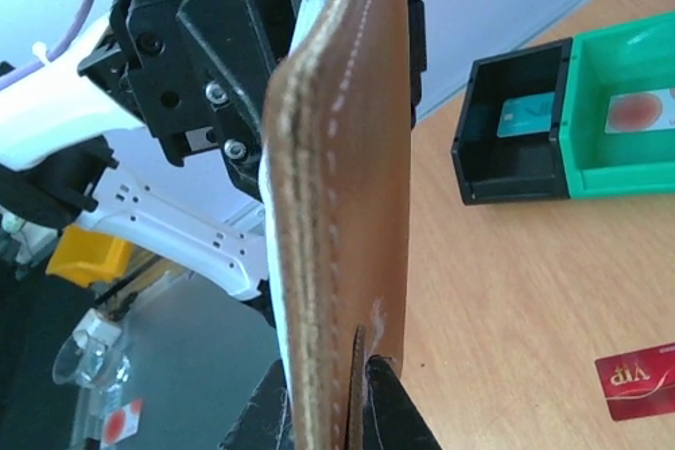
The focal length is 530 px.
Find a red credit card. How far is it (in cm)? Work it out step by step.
Position in the image: (670, 377)
Opposite edges: (655, 347), (668, 412)
Apparent size = √((668 - 655)² + (412 - 347)²) = 66 px
True size ≈ 5.1 cm
Distance from the camera = focal length × true size / apparent size = 530 × 5.1 / 66 = 41.0 cm
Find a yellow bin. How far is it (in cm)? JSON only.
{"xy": [89, 256], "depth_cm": 100.0}
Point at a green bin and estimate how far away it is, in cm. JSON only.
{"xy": [633, 63], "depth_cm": 57.4}
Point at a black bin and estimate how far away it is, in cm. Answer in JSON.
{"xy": [508, 161], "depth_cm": 63.5}
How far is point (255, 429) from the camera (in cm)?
6.6
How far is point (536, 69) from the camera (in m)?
0.63
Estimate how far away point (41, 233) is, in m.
1.39
